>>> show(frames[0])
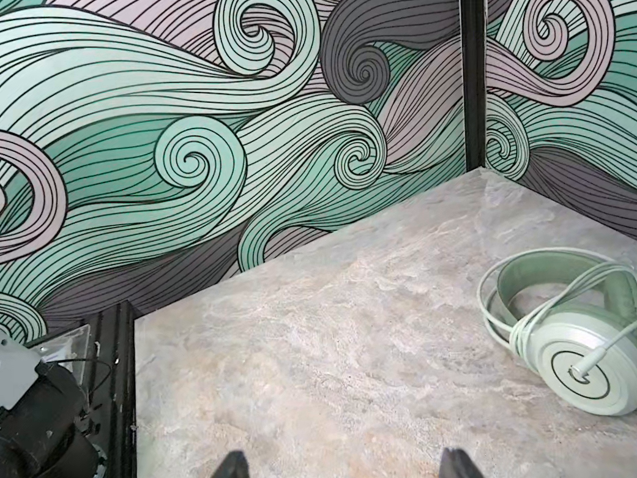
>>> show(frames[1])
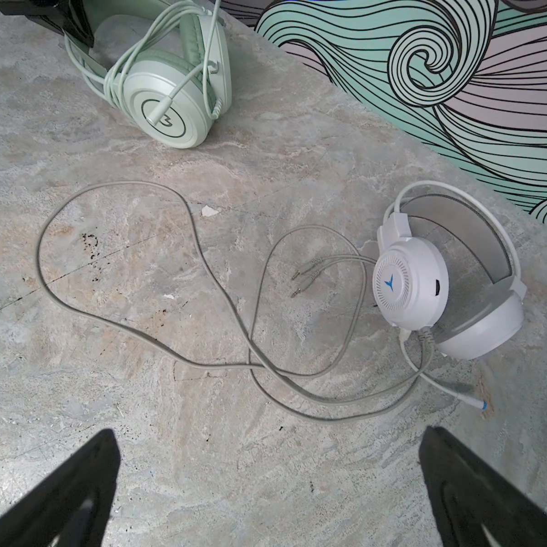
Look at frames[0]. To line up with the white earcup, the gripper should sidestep right.
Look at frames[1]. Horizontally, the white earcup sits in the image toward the left.
